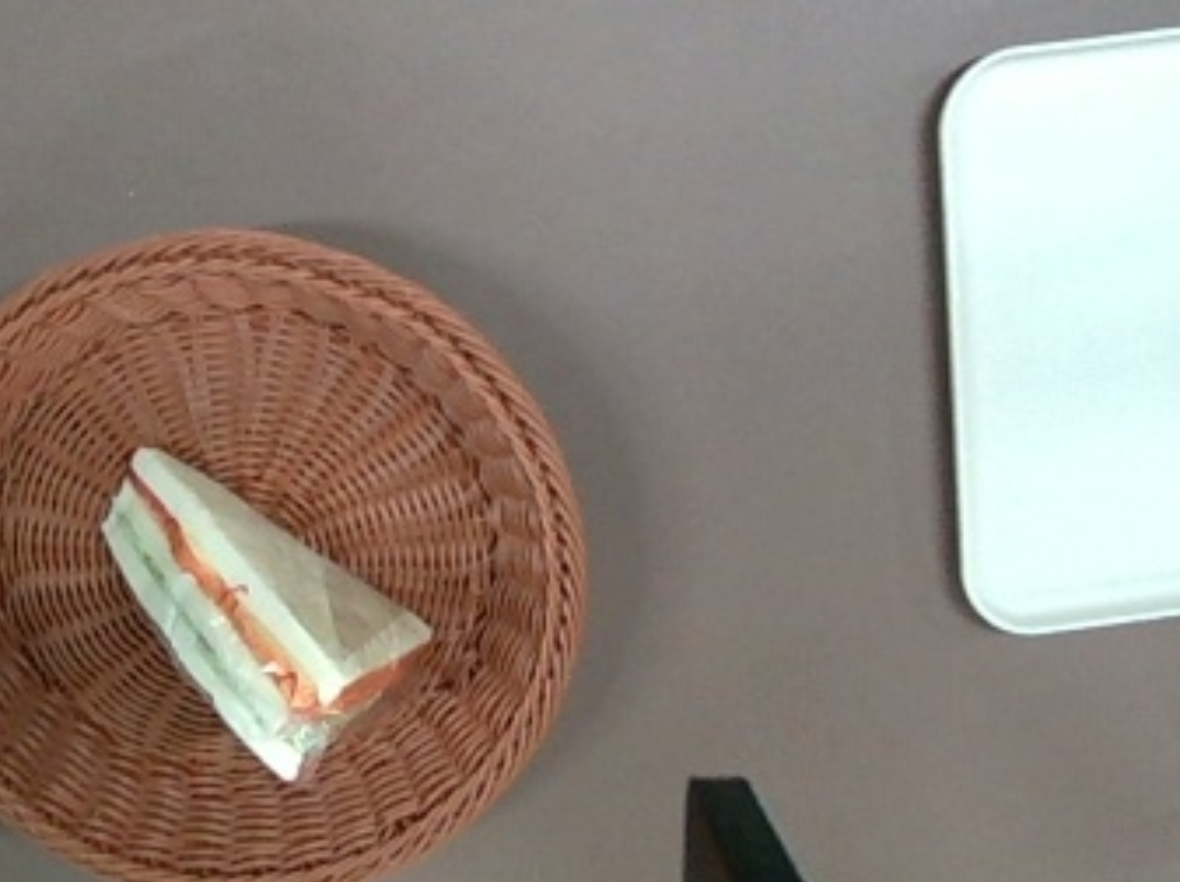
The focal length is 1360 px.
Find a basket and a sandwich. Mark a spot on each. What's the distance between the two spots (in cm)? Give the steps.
Basket: at (260, 355), depth ~ 57.8 cm
Sandwich: at (292, 649), depth ~ 50.4 cm
Gap in the image plane ~ 11.1 cm
Depth gap = 57.8 - 50.4 = 7.4 cm
Total distance = sqrt(gap in the image plane**2 + depth gap**2) = sqrt(11.1**2 + 7.4**2) = 13.3 cm
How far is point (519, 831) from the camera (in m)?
0.647
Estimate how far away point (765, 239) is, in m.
0.591
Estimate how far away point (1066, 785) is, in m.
0.649
